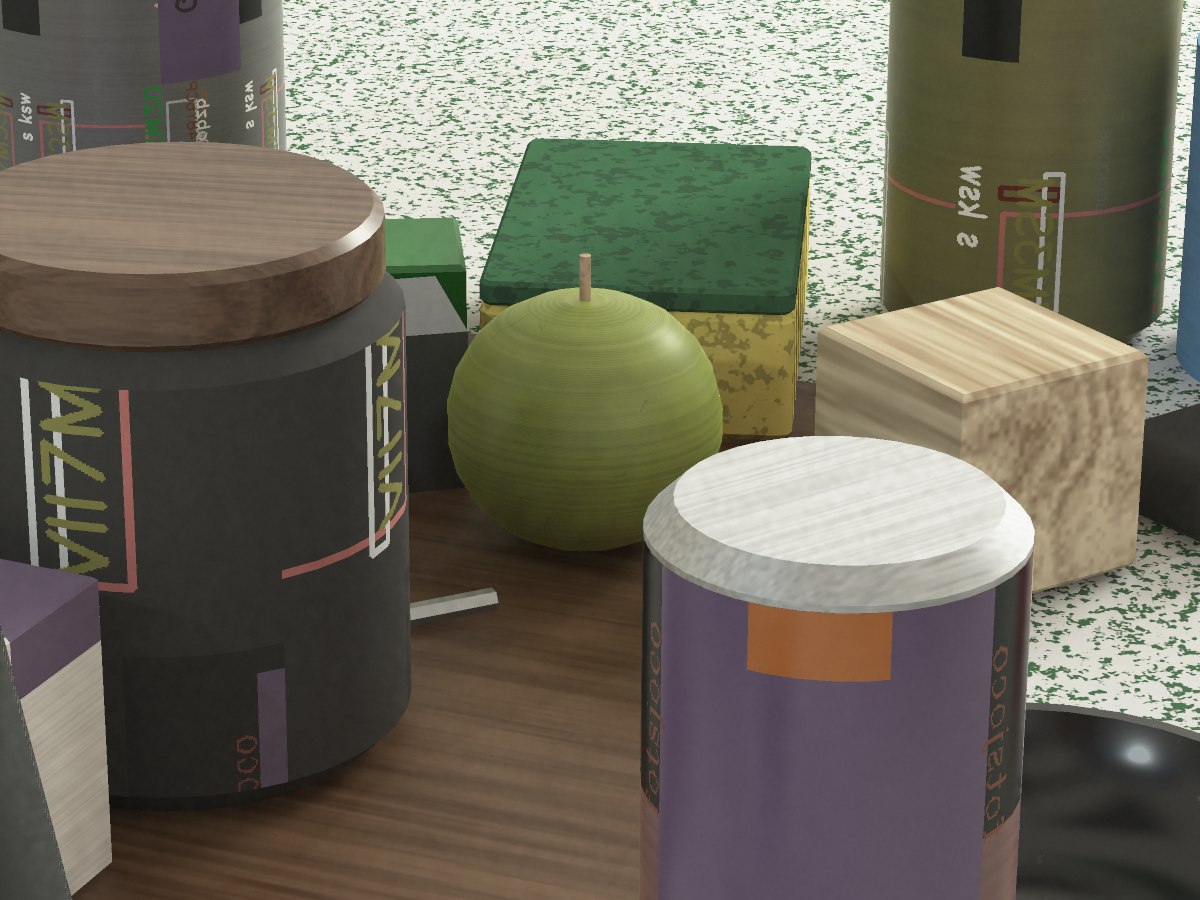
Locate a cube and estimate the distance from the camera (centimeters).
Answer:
[1004, 413], 76.7 centimeters

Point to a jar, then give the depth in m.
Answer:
(213,454), 0.665 m

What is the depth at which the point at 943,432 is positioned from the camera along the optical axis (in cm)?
76.7

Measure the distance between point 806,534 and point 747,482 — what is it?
0.063ft

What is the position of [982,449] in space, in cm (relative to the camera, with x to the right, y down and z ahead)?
(7.9, 0.0, 76.7)

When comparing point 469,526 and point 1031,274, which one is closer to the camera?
point 469,526

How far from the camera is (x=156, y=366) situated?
2.165 ft

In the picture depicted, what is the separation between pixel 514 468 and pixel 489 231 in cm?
24.2

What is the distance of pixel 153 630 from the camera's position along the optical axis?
2.218ft

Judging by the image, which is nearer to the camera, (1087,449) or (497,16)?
(1087,449)

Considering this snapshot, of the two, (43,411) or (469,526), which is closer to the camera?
(43,411)

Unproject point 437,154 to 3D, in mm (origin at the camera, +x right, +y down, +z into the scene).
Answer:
(-48, -87, 1081)

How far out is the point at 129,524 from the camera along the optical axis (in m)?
0.67

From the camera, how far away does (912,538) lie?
48.7cm

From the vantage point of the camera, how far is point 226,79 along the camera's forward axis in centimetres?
93.1

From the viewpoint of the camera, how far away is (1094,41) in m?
0.89

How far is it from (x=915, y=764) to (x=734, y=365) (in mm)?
381

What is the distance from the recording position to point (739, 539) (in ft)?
1.60

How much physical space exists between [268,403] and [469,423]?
5.09 inches
